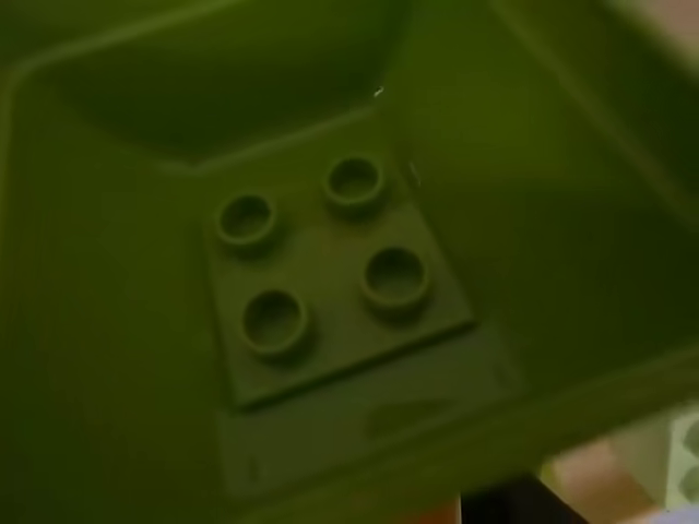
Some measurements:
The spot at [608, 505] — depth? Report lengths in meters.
About 0.123 m
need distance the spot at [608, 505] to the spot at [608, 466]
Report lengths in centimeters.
About 1.4 cm
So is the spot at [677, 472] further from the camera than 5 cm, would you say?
Yes
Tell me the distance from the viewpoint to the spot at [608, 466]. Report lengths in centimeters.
About 11.9 cm
